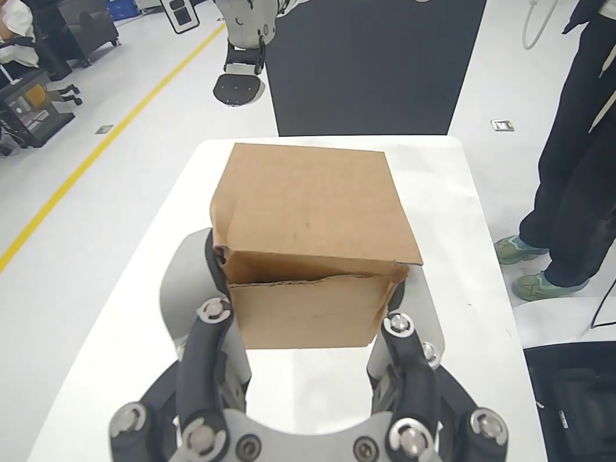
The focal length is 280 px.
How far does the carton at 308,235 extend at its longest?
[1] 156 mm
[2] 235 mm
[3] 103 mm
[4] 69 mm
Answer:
[3] 103 mm
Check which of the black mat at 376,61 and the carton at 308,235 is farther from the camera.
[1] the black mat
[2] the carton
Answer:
[1] the black mat
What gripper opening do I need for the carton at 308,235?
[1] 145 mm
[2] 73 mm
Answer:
[2] 73 mm
